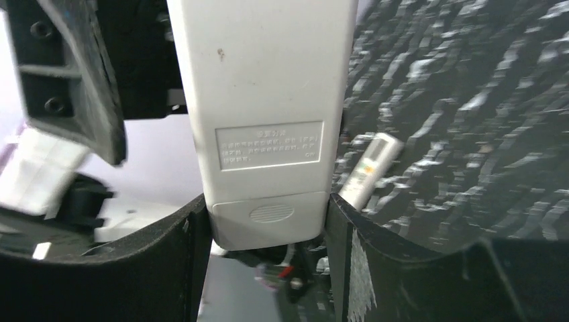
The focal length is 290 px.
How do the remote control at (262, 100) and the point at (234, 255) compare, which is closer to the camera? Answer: the remote control at (262, 100)
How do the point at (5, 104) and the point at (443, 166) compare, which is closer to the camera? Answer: the point at (443, 166)
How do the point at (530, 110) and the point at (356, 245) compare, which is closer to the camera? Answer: the point at (356, 245)
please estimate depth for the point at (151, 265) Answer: 7.3 centimeters
